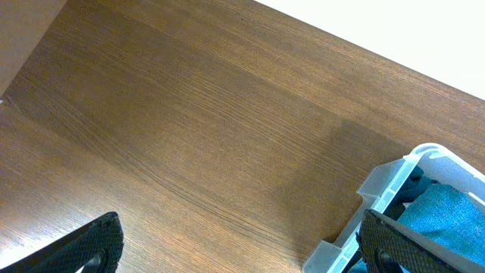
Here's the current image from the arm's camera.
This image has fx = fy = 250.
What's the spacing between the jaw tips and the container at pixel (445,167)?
Measured at the fingertips, my distance to the container at pixel (445,167) is 14.0 in.
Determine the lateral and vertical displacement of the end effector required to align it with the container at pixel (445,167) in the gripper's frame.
In the tool frame, pointing the fingers straight at the container at pixel (445,167) calls for a shift of 10.6 in to the right and 4.2 in down.
